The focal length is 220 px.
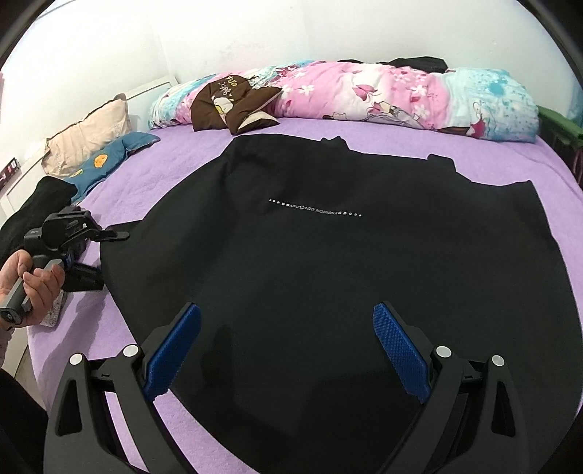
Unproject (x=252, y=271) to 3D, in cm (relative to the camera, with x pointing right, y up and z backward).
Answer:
(-3.4, -2.6, -21.2)

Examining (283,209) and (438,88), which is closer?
(283,209)

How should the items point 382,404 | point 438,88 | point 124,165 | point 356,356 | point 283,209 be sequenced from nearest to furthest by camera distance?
point 382,404, point 356,356, point 283,209, point 438,88, point 124,165

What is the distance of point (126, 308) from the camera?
0.188 m

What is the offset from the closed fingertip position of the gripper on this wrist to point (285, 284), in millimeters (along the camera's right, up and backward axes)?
(-3, 1, -66)

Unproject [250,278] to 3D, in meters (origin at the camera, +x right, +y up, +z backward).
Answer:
(-0.035, -0.032, -0.206)

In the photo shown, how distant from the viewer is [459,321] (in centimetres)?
13.6

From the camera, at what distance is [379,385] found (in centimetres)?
12.0

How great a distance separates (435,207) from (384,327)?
0.573 ft

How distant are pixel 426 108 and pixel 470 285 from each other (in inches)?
22.58

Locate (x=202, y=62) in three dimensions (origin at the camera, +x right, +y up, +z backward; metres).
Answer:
(-0.585, 1.232, -1.070)

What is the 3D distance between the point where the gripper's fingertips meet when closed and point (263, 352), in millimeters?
55

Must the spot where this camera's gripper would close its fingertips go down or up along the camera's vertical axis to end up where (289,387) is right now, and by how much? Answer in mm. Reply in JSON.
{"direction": "down", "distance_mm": 62}

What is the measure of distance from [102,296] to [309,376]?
34.5 centimetres

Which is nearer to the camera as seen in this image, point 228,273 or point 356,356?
point 356,356

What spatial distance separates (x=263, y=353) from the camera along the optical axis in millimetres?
153

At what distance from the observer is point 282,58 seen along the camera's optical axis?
881 mm

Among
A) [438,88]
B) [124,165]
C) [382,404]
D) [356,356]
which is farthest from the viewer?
[124,165]

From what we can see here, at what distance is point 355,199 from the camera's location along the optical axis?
0.823 feet

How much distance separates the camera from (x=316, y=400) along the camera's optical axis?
122mm

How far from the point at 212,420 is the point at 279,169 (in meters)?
0.288

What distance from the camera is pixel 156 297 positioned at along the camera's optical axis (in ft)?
0.632

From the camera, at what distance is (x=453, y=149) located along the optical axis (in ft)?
1.308

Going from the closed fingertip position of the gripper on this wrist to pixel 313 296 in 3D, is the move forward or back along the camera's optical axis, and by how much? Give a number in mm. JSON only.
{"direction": "forward", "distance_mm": 55}

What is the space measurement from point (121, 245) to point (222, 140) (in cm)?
54.2

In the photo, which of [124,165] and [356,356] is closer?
[356,356]
